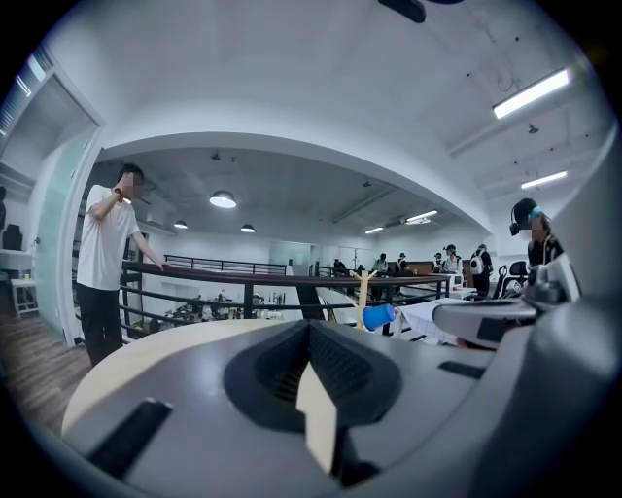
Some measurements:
Compute the depth of the tree at (364, 291) in camera coordinates.
about 1.4 feet
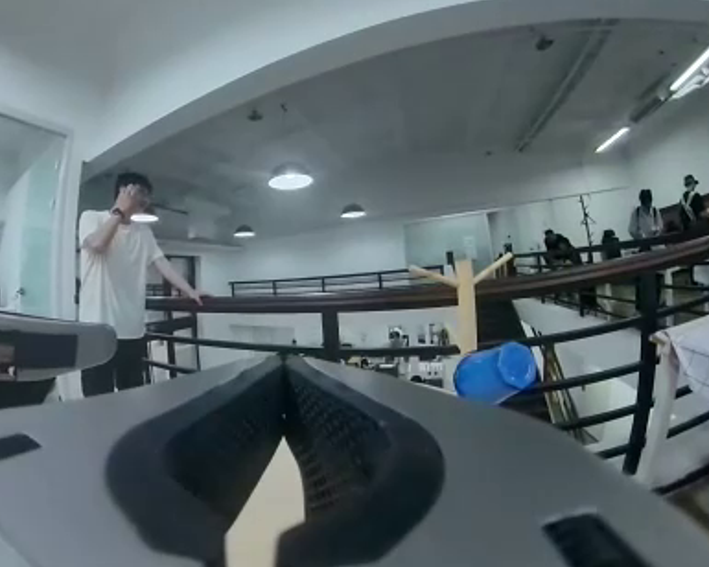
Compute the depth of the blue cup at (494, 372) in camera coordinates.
about 0.9 feet
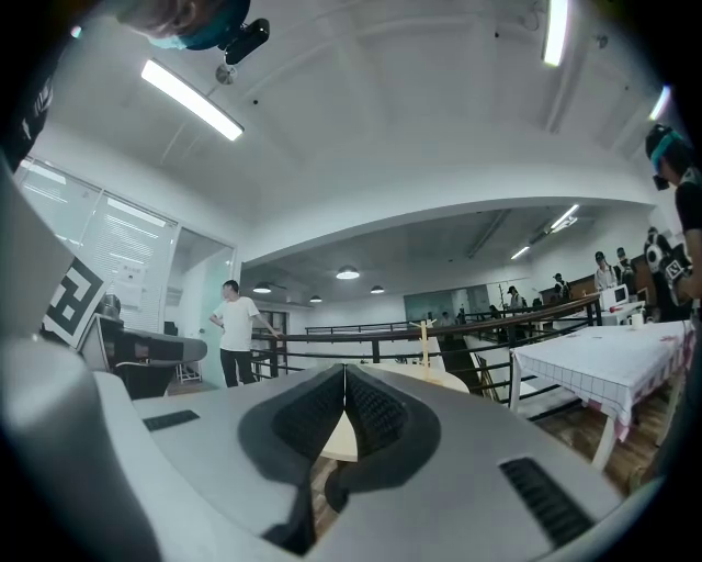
Compute the depth of the point at (387, 211) in camera coordinates.
about 5.5 feet
